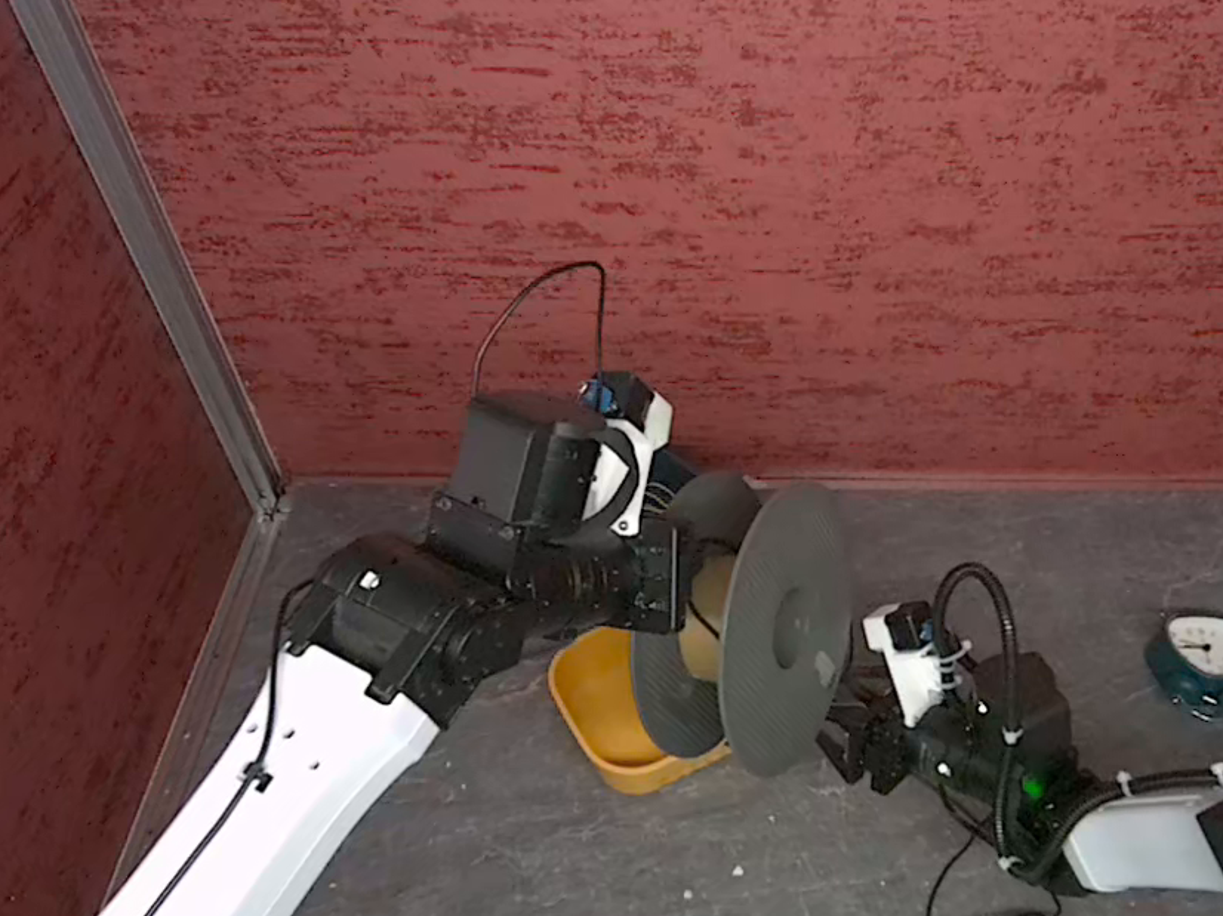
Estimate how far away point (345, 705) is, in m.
0.450
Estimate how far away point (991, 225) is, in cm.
100.5
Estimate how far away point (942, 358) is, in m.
1.125
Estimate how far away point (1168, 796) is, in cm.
62.8
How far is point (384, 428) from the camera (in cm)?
122.8
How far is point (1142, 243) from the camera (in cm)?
101.9
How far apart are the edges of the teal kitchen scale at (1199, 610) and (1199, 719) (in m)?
0.109
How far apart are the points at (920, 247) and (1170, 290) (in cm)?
26.1
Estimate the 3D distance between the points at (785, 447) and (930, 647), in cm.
47.9
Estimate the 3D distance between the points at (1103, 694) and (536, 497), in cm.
73.0
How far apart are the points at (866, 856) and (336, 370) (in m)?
0.747
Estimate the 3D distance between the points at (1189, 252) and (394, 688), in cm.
89.9
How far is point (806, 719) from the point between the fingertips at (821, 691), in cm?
3.9
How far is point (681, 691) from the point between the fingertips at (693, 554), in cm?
9.3
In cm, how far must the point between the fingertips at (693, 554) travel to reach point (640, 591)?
10.1
